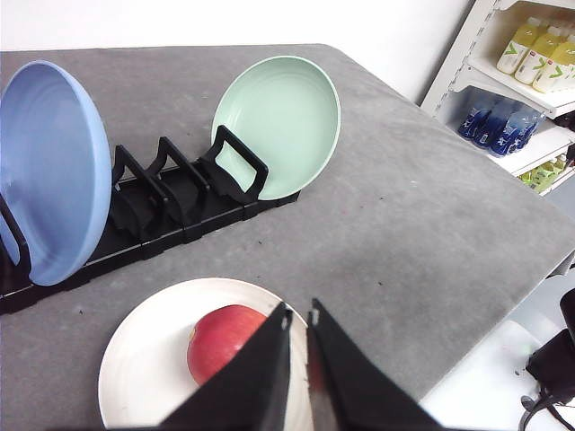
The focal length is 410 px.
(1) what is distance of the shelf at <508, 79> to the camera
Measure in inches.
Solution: 60.2 inches
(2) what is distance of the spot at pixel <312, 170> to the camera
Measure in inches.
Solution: 21.0 inches
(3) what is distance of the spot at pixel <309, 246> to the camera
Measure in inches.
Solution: 21.8 inches
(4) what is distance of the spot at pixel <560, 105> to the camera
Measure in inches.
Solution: 56.2 inches
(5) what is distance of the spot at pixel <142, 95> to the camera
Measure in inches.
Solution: 27.5 inches
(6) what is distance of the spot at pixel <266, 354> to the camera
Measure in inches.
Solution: 3.6 inches
